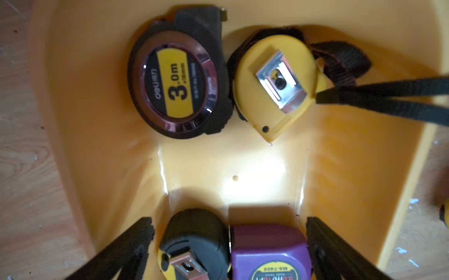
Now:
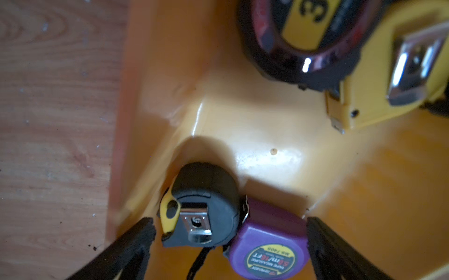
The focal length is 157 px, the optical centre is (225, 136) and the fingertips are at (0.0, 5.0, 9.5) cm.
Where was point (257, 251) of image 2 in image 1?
[256, 276]
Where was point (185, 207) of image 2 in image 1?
[173, 256]
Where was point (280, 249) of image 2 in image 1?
[275, 265]
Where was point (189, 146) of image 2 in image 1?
[169, 201]
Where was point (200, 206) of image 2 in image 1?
[184, 251]
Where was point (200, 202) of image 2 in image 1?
[184, 247]
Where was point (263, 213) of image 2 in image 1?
[248, 236]
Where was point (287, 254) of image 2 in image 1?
[286, 268]
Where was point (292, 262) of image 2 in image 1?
[296, 275]
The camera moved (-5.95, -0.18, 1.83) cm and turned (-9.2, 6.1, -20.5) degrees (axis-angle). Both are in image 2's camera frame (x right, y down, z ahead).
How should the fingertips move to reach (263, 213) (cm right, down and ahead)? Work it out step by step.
Same point in image 1: (248, 236)
Lens distortion: small
Without the rotation = (248, 236) rotated by (9.2, -6.1, 20.5) degrees = (201, 203)
Shift in x = 201 - 263 = -62 px
Pixels from centre = 201 - 225 = -24 px
Depth = (focal length * move right - pixels from centre * move ahead) / shift = (157 * (-5.95) - (-24) * 1.83) / (-62) = (-934.15 - (-43.92)) / (-62) = -890.23 / (-62) = 14.4 cm
Right of the camera: about 3.5 cm
Down from the camera: about 6.6 cm
Offset = (right, down, depth) - fingertips = (3.5, 6.6, 14.4) - (0.0, 5.0, 9.5) = (3.5, 1.6, 4.9) cm
Between the fingers? no
